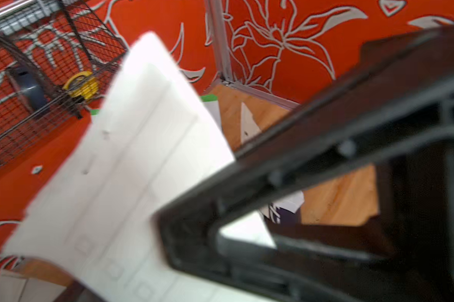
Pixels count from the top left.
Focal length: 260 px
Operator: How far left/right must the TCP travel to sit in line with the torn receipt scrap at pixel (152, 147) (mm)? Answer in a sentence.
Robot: To be in line with the torn receipt scrap at pixel (152, 147), the fingertips should slide 15 mm left.
